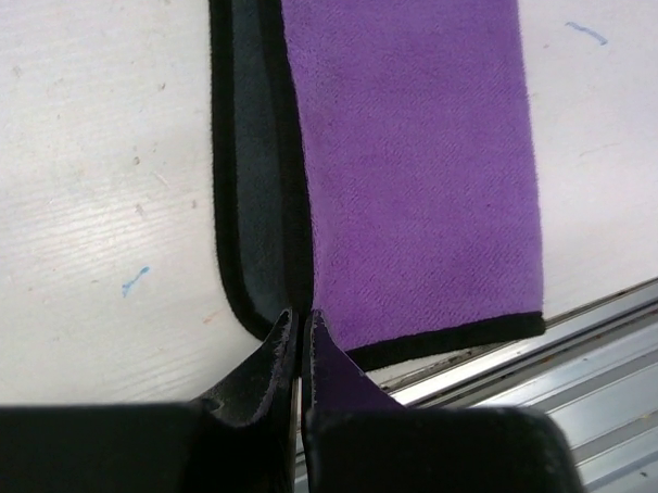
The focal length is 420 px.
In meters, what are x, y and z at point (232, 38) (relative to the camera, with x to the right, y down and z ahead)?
(-0.045, -0.096, 0.195)

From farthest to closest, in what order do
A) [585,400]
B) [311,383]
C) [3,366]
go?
[585,400]
[3,366]
[311,383]

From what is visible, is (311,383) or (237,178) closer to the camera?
(311,383)

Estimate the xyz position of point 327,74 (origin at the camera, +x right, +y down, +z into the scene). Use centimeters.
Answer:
(-0.1, -7.9, 19.4)

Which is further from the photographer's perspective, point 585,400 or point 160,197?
point 585,400

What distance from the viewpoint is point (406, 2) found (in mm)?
202

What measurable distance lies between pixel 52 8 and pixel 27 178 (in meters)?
0.08

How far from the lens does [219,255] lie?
0.625 feet

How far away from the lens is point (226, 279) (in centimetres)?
19.0

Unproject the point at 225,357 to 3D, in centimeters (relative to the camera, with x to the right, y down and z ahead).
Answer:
(-4.7, 5.0, 19.0)

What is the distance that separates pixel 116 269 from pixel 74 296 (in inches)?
0.83

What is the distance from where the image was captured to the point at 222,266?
0.19m

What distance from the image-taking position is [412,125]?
0.655 feet

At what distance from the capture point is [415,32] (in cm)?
20.2

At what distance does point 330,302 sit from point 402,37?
13.0cm

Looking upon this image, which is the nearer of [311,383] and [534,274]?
[311,383]

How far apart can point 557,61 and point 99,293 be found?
0.25m

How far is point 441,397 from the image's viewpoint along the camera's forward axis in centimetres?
20.3

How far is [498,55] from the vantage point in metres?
0.21

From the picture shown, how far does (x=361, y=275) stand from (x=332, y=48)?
0.11 m

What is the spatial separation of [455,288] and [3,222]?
203 mm

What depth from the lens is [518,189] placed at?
209 millimetres

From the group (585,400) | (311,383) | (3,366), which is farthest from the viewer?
(585,400)
